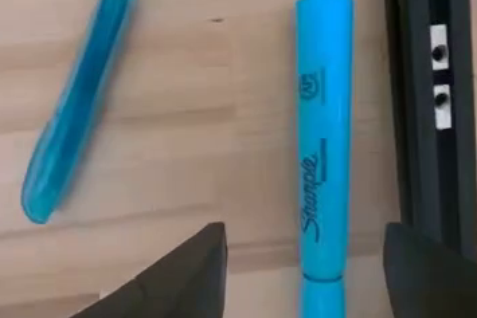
Moving straight along its axis, the tool tip reaches the level of the blue marker at <323, 11> after 0.05 m.
In the plane at right angles to the fingers, the tool must move to align with the blue marker at <323, 11> by 0.01 m right and 0.05 m up.
